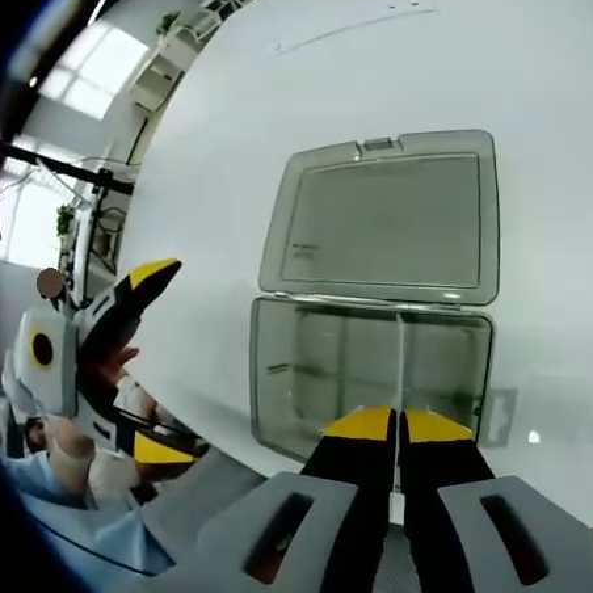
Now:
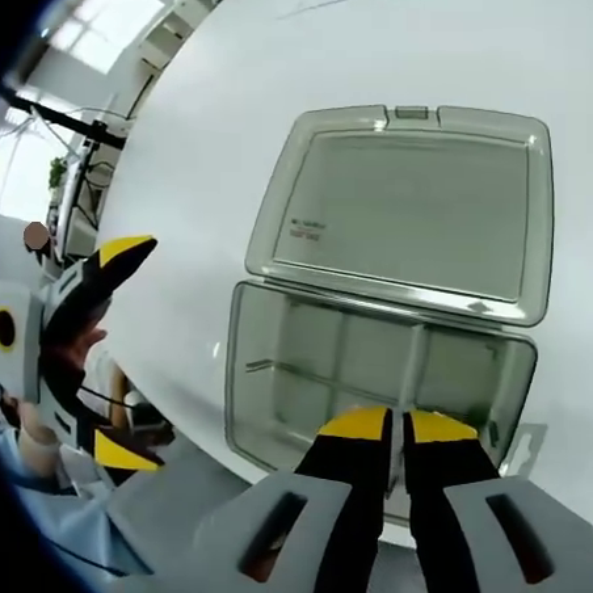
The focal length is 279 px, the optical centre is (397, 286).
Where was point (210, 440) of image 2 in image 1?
[234, 442]
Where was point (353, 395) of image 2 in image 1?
[358, 386]
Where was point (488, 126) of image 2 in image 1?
[442, 145]
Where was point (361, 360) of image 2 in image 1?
[361, 353]
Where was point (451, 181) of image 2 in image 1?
[416, 197]
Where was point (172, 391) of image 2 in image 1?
[198, 403]
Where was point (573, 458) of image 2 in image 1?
[563, 428]
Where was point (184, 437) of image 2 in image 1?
[209, 444]
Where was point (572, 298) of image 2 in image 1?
[536, 280]
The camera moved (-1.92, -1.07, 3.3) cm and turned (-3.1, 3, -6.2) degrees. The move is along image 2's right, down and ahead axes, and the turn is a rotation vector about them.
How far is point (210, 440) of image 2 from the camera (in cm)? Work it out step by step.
Match in image 1: (234, 442)
Lens distortion: too large to triangulate
Depth by eye ~ 20.0 cm
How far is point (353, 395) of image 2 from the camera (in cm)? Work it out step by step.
Match in image 1: (358, 386)
Lens distortion: too large to triangulate
Depth by eye ~ 16.7 cm
